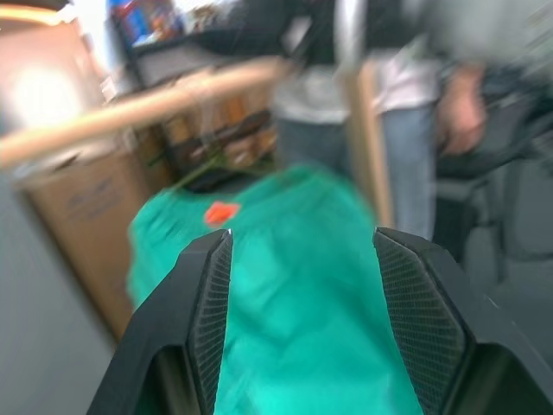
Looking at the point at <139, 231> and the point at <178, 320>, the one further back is the point at <139, 231>.
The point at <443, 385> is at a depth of 67 mm.
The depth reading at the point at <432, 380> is 71 mm.
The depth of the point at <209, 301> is 74 mm.
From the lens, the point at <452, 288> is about 68 mm away.
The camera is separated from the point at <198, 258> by 79 mm.
